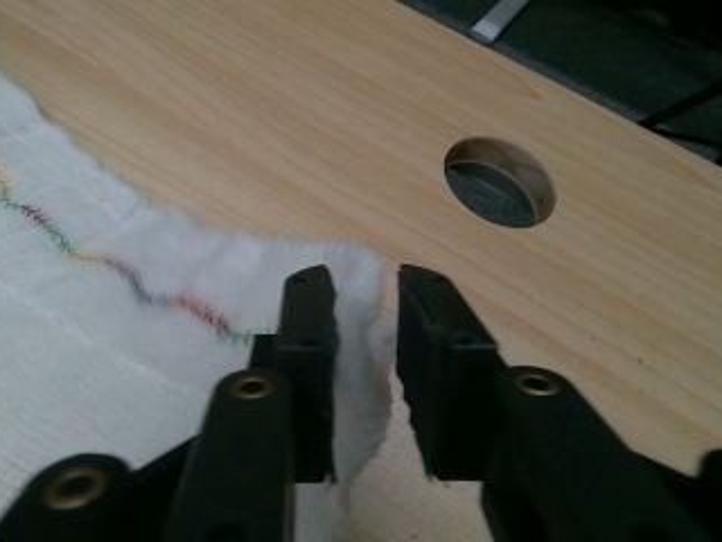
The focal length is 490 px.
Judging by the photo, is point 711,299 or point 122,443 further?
point 711,299

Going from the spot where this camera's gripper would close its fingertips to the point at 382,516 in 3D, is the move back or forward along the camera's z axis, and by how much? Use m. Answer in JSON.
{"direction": "forward", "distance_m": 0.022}

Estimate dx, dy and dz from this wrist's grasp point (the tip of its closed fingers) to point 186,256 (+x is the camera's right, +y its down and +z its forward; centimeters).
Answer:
(-5.8, -1.1, 4.6)

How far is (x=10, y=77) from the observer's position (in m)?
0.181

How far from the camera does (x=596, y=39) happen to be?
1.625 meters

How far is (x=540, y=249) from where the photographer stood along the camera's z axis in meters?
0.200

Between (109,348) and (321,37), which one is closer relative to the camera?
(109,348)

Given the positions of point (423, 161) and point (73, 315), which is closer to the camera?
point (73, 315)

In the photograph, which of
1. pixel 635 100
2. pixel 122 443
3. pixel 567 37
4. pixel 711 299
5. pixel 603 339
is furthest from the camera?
pixel 567 37

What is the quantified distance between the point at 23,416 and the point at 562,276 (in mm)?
186

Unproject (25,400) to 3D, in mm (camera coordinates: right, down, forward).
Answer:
(-92, 36, 126)

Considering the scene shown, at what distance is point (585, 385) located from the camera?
173mm

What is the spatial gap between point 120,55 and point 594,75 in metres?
1.610

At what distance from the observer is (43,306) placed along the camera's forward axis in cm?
14.0

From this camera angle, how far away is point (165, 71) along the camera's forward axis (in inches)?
7.94

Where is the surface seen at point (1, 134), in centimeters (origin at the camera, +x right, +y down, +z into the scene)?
(-13.0, -4.9, 16.6)

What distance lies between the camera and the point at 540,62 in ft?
4.880

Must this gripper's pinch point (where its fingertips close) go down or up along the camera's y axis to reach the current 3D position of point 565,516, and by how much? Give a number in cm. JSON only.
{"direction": "down", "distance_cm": 1.9}

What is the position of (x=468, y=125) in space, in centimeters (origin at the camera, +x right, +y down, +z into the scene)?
(4.8, -6.7, 22.9)

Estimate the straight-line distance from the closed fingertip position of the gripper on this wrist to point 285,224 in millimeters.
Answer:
73

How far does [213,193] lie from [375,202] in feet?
0.202

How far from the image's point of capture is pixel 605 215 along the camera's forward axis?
219 mm

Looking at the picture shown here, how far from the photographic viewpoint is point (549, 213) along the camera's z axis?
217mm

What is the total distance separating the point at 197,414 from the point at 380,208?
0.104m

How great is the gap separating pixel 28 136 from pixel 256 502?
178mm

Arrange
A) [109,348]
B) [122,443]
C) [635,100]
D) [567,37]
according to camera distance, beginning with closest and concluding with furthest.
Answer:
[122,443] < [109,348] < [635,100] < [567,37]

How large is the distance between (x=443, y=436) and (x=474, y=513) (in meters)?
0.082
